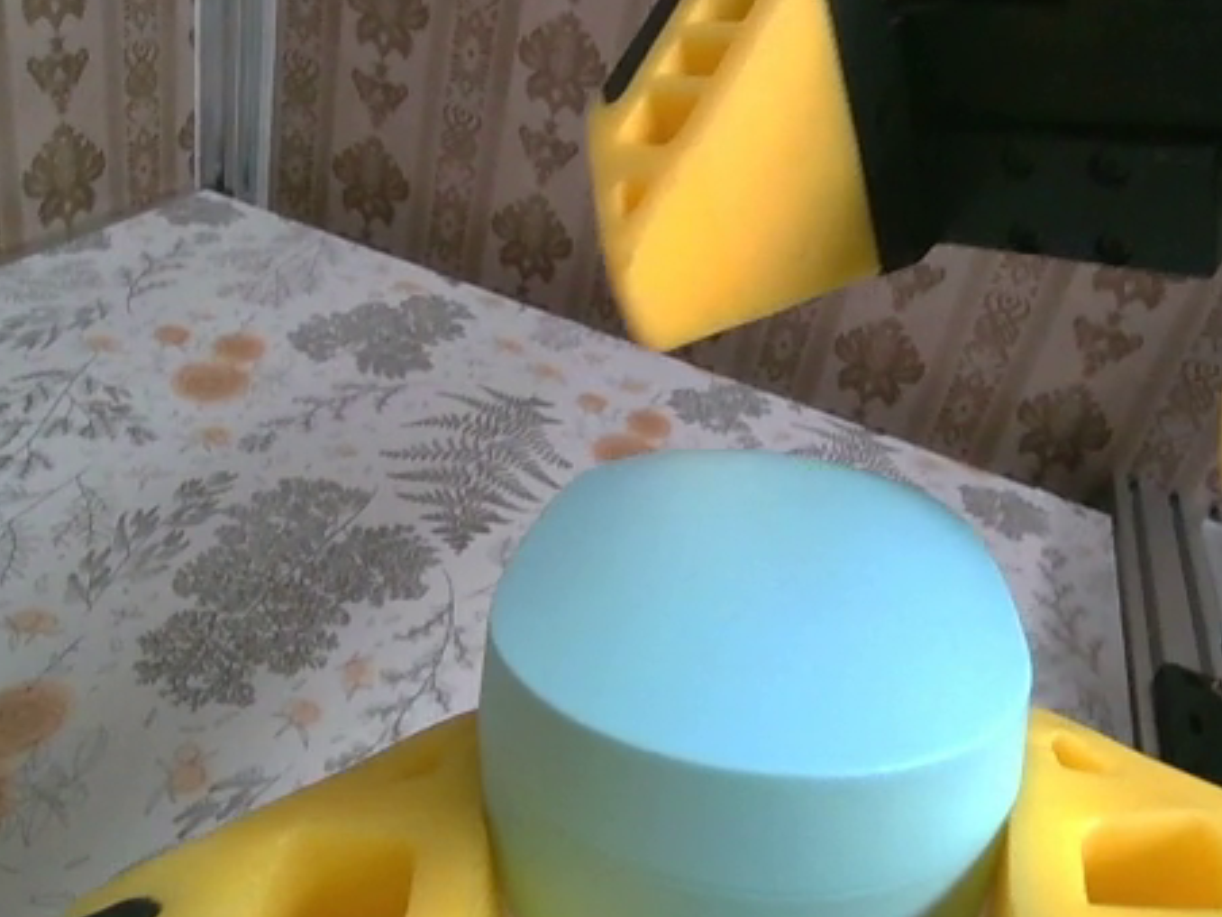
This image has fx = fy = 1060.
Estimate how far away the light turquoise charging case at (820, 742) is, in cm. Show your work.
True size ~ 3.5 cm
Opposite edges: (482, 742), (1023, 742)
Size in the image = 1023 - 482 = 541 px
Depth = focal length * true size / size in the image = 1060 * 3.5 / 541 = 6.9 cm
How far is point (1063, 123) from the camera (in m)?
0.171
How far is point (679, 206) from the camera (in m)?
0.140
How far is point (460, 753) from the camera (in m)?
0.079
